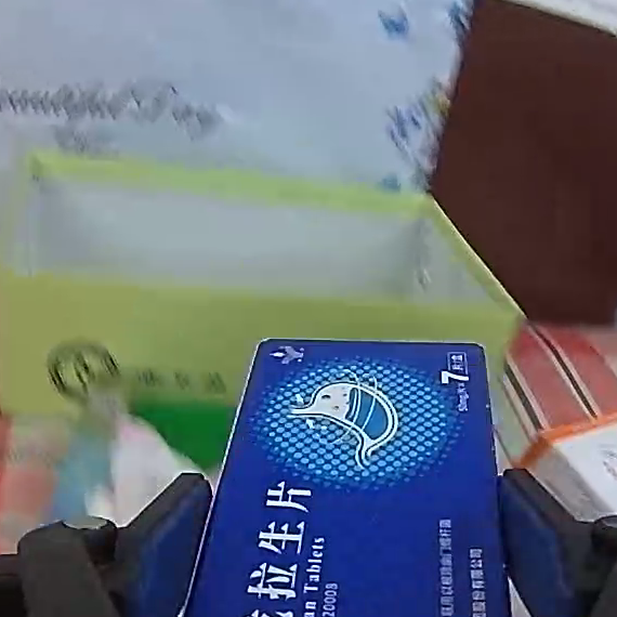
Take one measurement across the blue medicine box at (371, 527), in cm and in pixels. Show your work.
True size ~ 4.8 cm
Edges: (206, 535), (497, 522)
Size in the image = sqrt((497 - 206)**2 + (535 - 522)**2) = 291 px
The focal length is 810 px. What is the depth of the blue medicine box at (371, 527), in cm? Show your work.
Distance = focal length * true size / size in the image = 810 * 4.8 / 291 = 13.4 cm
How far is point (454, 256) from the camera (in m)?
0.514
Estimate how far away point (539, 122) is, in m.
0.570
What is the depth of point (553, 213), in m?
0.608
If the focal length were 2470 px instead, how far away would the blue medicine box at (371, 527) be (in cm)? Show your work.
Distance = focal length * true size / size in the image = 2470 * 4.8 / 291 = 40.7 cm
